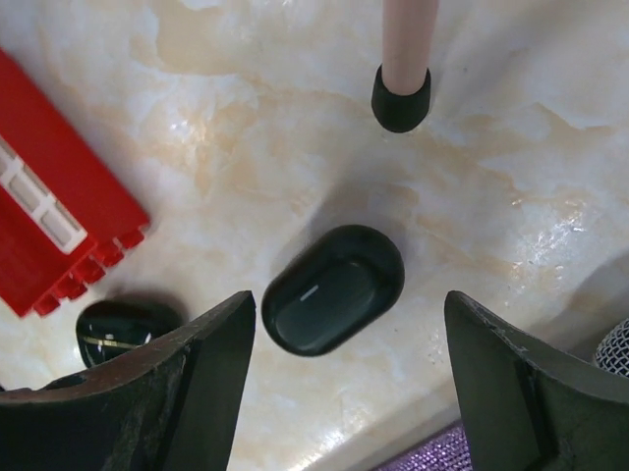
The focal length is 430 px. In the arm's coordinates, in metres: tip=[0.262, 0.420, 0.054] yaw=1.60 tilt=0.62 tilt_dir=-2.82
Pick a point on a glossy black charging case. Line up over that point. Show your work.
Glossy black charging case: pixel (338, 285)
Spot straight below the gripper: (356, 283)
Offset right in the image: about -0.007 m
Offset up in the image: about -0.001 m
Image right, in the arm's axes = (cos(yaw), sin(yaw)) = (cos(1.60), sin(1.60)) = (-0.029, 1.000)
Image up, in the arm's axes = (-sin(yaw), cos(yaw)) = (-1.000, -0.029)
Move = offset right * image right + offset up * image up = -0.007 * (-0.029, 1.000) + (-0.001) * (-1.000, -0.029) = (0.001, -0.007) m
Goal = tip + move = (0.262, 0.420) + (0.001, -0.007) = (0.263, 0.413) m
Distance to move = sqrt(0.001^2 + (-0.007)^2) = 0.007 m
Lined up before moving (within 0.02 m)? 0.007 < 0.02, so yes
